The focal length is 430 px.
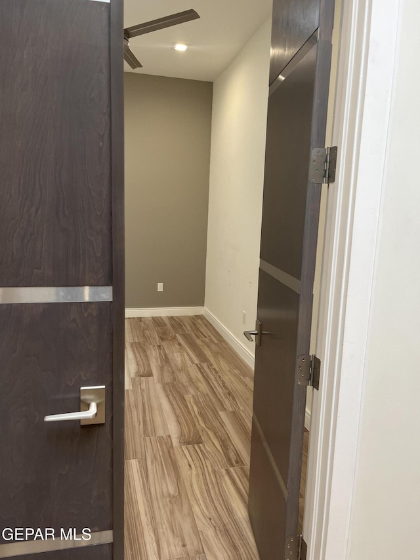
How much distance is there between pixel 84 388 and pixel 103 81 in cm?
68

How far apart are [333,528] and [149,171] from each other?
14.2 ft

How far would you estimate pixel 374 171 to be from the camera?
1129mm

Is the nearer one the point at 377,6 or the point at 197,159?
the point at 377,6

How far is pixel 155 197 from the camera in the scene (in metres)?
5.04

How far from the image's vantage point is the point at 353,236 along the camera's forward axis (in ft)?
3.77

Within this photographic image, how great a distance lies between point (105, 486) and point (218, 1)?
311cm

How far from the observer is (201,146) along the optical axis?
16.7 feet

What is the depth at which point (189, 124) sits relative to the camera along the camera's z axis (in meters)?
5.02

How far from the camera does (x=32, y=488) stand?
3.31 feet

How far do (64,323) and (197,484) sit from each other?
5.13 feet

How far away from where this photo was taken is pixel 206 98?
5027mm

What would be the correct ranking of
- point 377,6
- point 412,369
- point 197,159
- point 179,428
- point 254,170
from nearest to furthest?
point 377,6, point 412,369, point 179,428, point 254,170, point 197,159

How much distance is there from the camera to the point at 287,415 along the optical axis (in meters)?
1.45

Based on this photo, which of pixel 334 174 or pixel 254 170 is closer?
pixel 334 174

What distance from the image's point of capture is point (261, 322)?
5.98 feet

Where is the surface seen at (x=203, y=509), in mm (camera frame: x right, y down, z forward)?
(-29, 1084, 2006)

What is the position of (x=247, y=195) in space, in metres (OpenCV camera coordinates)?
(0.33, -0.75, 3.76)

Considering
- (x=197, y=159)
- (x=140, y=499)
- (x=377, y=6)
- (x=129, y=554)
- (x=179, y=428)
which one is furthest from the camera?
(x=197, y=159)

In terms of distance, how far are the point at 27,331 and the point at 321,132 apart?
95 cm

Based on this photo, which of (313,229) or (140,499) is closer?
(313,229)

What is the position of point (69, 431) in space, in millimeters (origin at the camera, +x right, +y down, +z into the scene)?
(-334, 359, 1008)

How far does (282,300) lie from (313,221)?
0.35 metres
